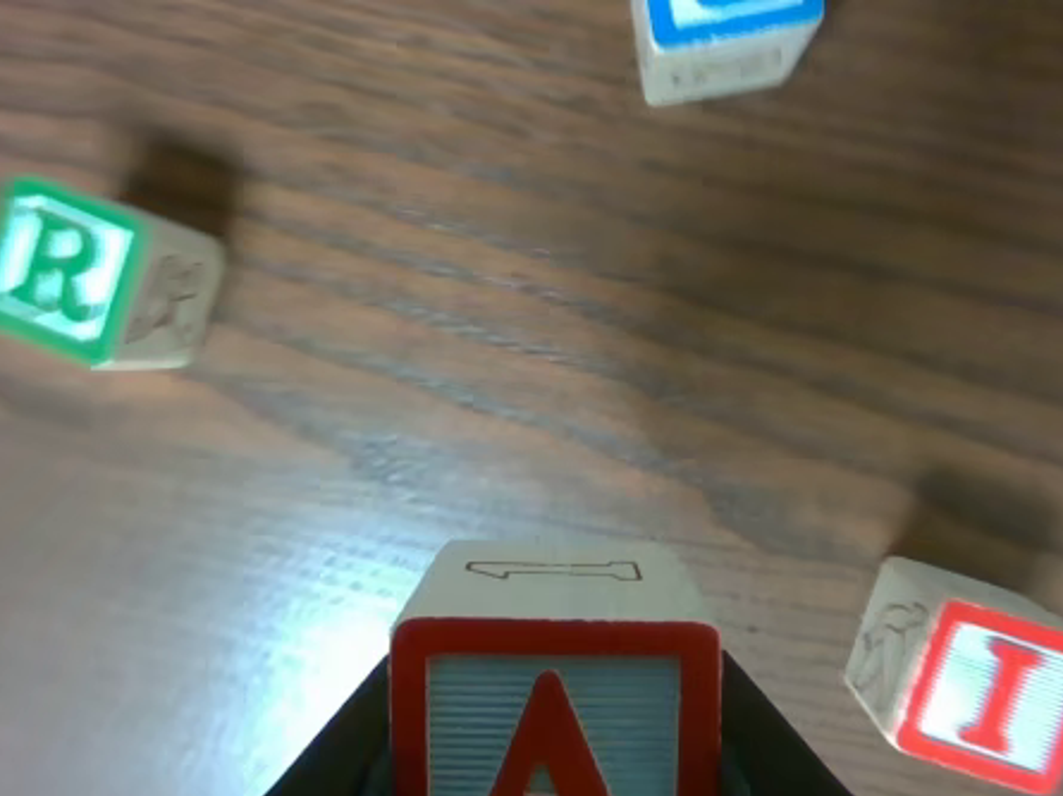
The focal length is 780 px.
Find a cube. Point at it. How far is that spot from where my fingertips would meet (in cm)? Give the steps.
Where the fingertips would meet: pixel (540, 711), depth ≈ 9.5 cm
Cube: pixel (101, 283), depth ≈ 14.6 cm
Ahead = object depth − fingertip depth = 14.6 − 9.5 = 5.1 cm
Right of the fingertips ≈ -8.3 cm
Down from the fingertips ≈ -6.2 cm
Total distance = √(ahead² + right² + down²) = √(5.1² + (-8.3)² + (-6.2)²) = 11.5 cm
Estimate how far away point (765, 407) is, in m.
0.166
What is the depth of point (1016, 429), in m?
0.162
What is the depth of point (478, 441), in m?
0.173
